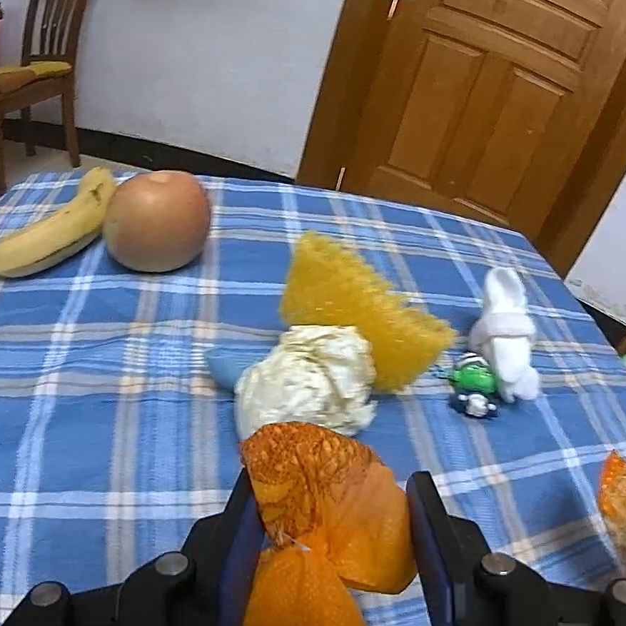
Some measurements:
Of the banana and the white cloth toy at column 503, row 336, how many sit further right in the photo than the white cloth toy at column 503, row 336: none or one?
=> none
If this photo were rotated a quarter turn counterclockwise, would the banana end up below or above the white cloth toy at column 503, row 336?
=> below
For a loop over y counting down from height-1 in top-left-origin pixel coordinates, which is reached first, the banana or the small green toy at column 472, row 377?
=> the small green toy
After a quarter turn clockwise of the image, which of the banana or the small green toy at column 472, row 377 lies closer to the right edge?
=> the banana
